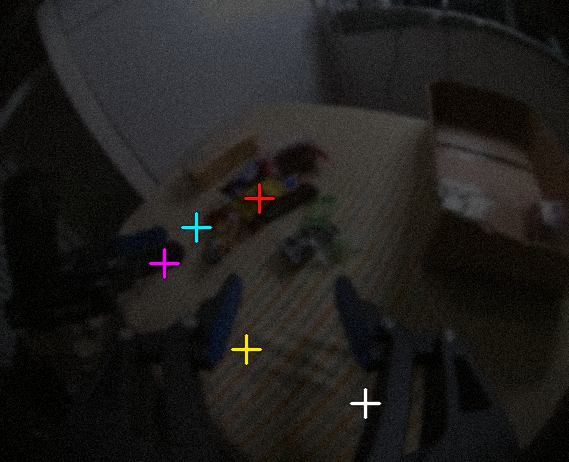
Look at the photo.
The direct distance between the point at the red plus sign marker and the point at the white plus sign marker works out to 182 millimetres.
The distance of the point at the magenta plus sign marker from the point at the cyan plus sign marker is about 105 millimetres.
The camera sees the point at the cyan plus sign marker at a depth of 240 millimetres.
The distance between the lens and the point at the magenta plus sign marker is 140 millimetres.
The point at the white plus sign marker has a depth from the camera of 92 millimetres.
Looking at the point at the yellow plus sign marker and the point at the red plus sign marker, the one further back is the point at the red plus sign marker.
